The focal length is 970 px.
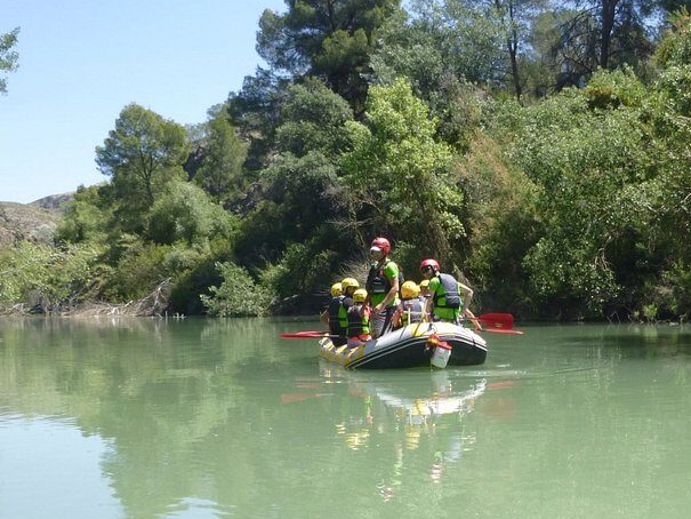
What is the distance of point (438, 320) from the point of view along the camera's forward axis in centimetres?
1404

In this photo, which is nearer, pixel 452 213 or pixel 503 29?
pixel 452 213

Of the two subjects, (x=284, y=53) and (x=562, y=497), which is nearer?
(x=562, y=497)

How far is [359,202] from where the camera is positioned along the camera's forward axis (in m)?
33.9

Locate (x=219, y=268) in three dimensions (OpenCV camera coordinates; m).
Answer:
(-5.19, 0.33, 41.21)

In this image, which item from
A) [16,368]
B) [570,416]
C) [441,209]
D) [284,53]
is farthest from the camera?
[284,53]

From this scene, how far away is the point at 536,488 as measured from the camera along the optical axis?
21.3 ft

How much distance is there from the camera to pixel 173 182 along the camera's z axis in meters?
50.2

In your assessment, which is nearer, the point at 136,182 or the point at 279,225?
the point at 279,225

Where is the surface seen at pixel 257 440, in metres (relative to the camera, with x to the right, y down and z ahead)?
(-0.78, 1.62, 8.93)

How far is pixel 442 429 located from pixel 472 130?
2411 cm

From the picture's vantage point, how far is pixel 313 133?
38145mm

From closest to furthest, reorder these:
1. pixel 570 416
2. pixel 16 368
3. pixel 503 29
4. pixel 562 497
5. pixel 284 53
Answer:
pixel 562 497 → pixel 570 416 → pixel 16 368 → pixel 503 29 → pixel 284 53

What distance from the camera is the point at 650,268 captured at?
2351cm

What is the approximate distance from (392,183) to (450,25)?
960 cm

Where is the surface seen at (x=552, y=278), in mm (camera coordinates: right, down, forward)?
(4890, 449, 22630)

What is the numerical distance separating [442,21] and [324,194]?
809 centimetres

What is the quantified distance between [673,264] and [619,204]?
11.6 ft

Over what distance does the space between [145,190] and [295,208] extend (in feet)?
62.6

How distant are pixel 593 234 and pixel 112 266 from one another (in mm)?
33706

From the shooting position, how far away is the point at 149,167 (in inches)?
2291

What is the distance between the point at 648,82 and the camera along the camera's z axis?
29.1 metres

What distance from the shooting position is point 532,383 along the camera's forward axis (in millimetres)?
12251
